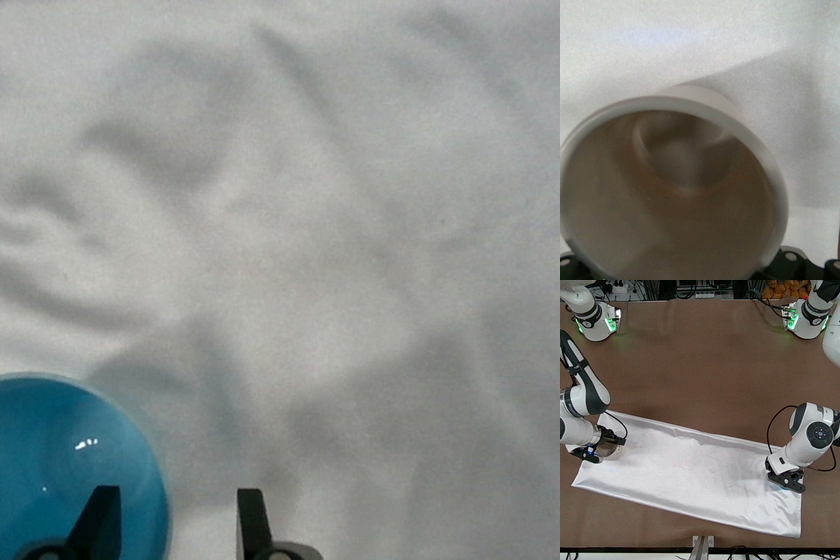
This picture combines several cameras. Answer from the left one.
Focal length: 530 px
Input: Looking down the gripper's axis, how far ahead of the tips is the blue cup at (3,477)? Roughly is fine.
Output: Around 3 cm
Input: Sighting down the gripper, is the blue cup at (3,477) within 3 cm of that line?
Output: No
